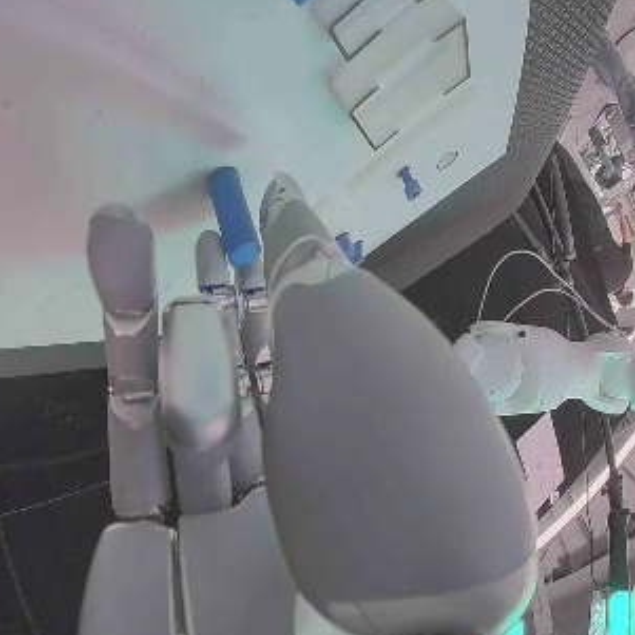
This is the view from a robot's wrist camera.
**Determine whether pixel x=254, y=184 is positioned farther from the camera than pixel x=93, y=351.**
No

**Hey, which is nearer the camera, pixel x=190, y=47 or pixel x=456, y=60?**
Pixel x=190, y=47

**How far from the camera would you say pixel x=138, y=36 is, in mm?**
67 mm

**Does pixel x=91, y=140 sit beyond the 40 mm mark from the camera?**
Yes

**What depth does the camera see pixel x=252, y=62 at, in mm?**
96 mm

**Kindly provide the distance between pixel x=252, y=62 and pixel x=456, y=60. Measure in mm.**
99 mm

